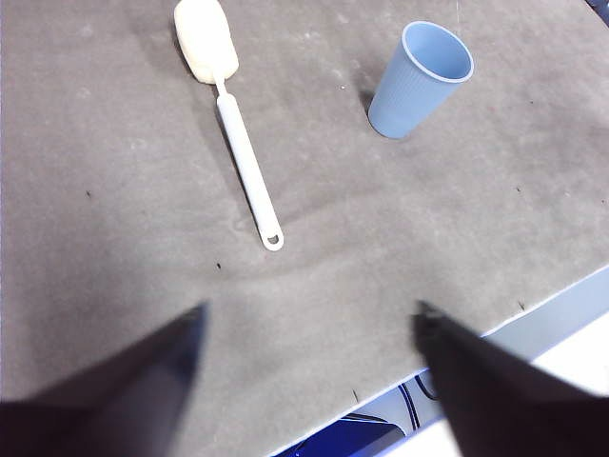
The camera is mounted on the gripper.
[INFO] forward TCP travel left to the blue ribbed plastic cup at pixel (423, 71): 0.33 metres
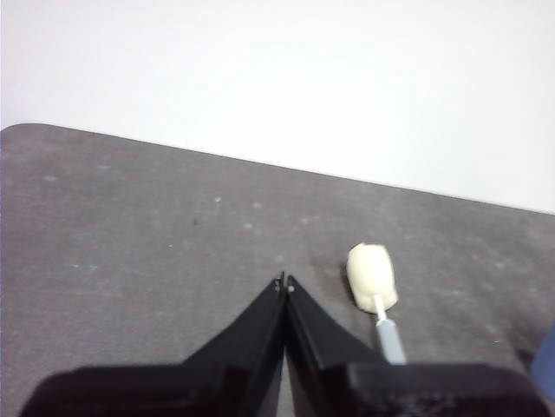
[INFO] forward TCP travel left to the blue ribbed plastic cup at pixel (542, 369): 0.22 metres
